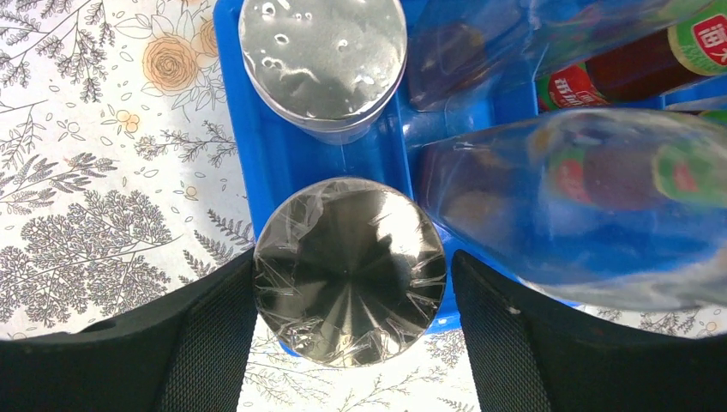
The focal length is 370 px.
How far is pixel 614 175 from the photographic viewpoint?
8.3 cm

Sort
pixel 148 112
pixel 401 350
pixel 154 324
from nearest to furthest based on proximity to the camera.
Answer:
pixel 154 324 → pixel 401 350 → pixel 148 112

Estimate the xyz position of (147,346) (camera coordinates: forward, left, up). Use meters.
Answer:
(0.068, 0.040, -0.025)

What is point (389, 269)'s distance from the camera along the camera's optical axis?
0.128 metres

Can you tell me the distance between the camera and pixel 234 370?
11.2 centimetres

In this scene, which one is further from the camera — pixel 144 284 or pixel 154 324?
pixel 144 284

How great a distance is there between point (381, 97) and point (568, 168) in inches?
2.48

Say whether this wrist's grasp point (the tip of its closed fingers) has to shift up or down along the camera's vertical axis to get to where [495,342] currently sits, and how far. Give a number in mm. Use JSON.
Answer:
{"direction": "down", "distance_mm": 18}

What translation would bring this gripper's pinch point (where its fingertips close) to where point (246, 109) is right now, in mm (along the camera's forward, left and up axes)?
(43, 60, 71)

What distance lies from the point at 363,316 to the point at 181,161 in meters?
0.212

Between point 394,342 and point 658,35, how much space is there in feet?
0.546

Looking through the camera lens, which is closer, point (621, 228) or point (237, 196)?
point (621, 228)

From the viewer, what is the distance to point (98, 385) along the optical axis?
56 mm

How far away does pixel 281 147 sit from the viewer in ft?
0.860

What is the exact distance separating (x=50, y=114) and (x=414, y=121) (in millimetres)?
265

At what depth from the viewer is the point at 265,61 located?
0.400 ft

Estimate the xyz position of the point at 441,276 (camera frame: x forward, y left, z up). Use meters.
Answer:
(0.129, -0.027, -0.023)

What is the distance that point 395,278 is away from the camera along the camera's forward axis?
0.128m

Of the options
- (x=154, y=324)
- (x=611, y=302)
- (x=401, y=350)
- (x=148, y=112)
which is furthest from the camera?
(x=148, y=112)

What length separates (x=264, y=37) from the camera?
0.121 m

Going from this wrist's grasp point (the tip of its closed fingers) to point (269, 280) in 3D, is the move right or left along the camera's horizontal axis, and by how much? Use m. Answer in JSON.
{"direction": "left", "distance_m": 0.031}

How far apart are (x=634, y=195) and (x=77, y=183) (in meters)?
0.334

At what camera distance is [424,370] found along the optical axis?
30.7 cm

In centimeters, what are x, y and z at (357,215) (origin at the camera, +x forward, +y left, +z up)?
(12.6, 0.3, -0.2)

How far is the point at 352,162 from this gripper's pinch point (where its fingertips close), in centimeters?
13.9

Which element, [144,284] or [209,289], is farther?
[144,284]

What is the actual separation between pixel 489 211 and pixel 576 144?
4.4 centimetres
